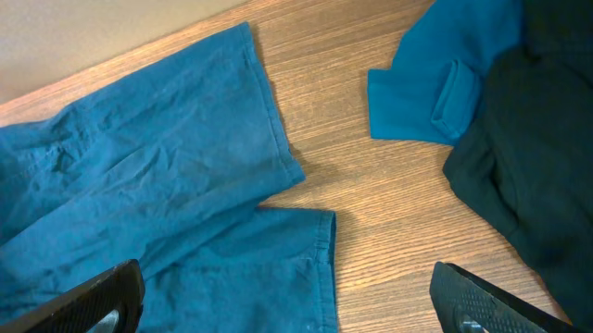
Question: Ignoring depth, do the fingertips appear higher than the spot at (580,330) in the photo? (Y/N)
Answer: Y

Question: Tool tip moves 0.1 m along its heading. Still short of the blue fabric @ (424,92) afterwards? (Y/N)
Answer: Y

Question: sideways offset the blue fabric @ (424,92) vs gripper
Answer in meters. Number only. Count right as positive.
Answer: 0.132

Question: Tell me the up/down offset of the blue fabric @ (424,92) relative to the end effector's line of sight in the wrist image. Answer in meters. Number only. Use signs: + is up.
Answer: 0.013

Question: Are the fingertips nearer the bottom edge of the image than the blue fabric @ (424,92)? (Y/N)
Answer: Y

